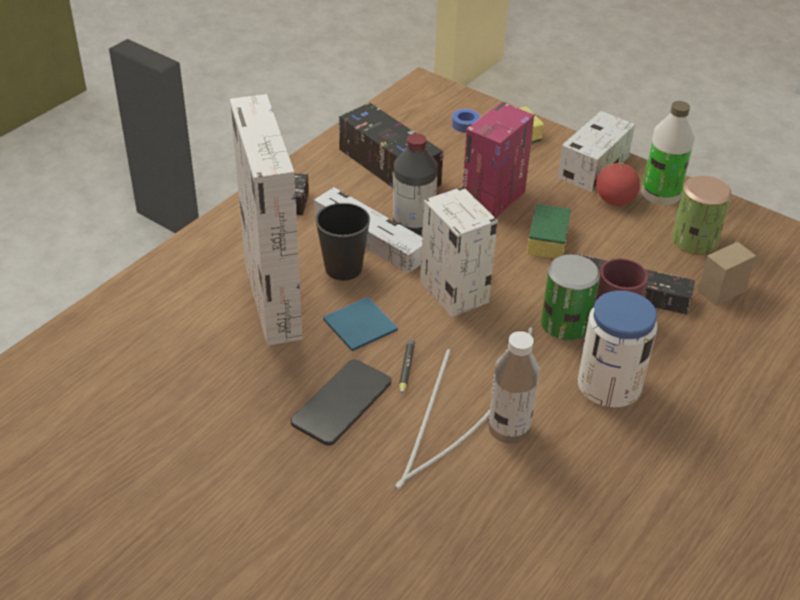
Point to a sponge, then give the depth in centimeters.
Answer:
(548, 231), 176.3 centimeters

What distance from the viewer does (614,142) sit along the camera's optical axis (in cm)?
189.8

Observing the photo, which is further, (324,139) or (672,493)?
(324,139)

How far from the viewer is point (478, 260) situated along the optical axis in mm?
1618

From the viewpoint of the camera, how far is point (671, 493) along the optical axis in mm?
1433

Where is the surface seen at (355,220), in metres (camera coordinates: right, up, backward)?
(-0.069, 0.123, -1.718)

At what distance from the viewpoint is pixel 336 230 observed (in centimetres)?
173.2

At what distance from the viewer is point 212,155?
11.761ft

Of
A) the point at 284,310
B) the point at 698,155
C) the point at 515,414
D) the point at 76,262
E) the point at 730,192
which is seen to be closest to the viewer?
the point at 515,414

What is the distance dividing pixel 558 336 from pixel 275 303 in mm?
416

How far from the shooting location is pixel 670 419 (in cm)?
152.7

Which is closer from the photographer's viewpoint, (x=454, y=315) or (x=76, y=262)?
(x=454, y=315)

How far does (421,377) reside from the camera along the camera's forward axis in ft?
5.165

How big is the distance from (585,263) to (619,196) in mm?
289

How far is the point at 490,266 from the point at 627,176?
0.349 metres

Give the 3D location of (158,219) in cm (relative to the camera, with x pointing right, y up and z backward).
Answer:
(-71.7, 23.9, -329.4)

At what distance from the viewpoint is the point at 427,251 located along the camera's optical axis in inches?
65.56

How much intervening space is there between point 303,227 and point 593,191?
0.504 metres
